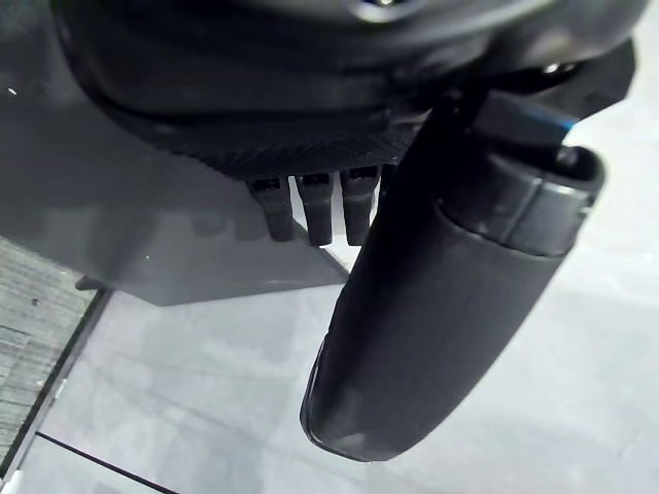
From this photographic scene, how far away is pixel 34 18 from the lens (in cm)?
9.4

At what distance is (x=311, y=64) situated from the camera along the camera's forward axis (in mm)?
45

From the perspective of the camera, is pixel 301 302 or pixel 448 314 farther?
pixel 301 302

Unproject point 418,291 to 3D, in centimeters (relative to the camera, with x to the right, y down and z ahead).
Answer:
(1.2, 0.5, 5.0)

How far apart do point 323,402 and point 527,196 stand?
0.05m

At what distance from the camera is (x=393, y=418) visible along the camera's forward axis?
0.06m

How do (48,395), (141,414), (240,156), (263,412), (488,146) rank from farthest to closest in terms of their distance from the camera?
(48,395) → (141,414) → (263,412) → (240,156) → (488,146)

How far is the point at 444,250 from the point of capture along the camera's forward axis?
4.7 centimetres

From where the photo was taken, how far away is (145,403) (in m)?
0.40

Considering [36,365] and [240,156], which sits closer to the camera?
[240,156]

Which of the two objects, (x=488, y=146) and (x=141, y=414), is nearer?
(x=488, y=146)

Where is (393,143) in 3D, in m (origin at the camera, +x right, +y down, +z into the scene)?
(0.010, -0.024, 0.065)

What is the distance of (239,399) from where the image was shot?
1.074 ft

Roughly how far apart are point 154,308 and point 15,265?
0.33m

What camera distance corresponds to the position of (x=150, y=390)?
41.2cm

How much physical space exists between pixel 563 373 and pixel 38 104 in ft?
0.99

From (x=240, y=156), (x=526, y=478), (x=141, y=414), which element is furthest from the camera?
(x=141, y=414)

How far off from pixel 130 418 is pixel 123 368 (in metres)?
0.10

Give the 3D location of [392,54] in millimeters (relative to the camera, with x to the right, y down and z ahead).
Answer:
(7, -30, 45)

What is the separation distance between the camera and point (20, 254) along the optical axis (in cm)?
60.2

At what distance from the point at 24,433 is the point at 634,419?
0.85m

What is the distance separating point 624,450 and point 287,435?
0.24m

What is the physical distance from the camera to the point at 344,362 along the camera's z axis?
0.06 metres
